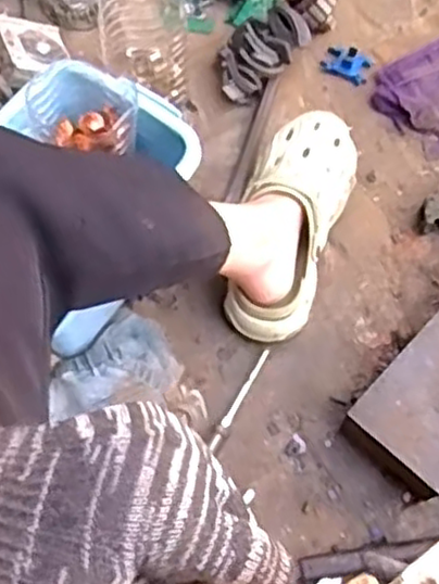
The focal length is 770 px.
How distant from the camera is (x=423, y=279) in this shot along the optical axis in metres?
0.873

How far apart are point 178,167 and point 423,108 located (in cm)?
35.0

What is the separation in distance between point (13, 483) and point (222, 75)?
76.1 centimetres

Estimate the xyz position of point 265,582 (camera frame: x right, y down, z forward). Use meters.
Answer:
(0.016, 0.099, 0.257)

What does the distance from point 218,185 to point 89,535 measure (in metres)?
0.702

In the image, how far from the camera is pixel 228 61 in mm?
933

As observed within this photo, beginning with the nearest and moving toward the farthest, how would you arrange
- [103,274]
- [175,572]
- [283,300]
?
[175,572]
[103,274]
[283,300]

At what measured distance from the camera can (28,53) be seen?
0.930m

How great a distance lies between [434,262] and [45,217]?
0.531 meters

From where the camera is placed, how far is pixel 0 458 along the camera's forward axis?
27.5 cm

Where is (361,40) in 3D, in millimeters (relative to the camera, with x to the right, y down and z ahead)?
(181, -321, 990)

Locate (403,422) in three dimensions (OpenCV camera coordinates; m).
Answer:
(0.184, 0.131, 0.764)

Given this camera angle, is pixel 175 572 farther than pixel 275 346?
No

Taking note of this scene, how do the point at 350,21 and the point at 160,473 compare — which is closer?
the point at 160,473

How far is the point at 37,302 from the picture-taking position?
0.501 metres

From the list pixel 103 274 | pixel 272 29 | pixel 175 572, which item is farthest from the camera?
pixel 272 29

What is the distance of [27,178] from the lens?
47.9 cm

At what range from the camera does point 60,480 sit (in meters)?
0.264

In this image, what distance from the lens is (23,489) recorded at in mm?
264

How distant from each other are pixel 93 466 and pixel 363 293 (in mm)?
641

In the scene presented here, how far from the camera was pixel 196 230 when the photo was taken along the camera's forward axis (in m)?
0.678

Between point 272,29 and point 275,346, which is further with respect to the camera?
point 272,29

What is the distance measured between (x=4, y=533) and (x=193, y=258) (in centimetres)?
42.2
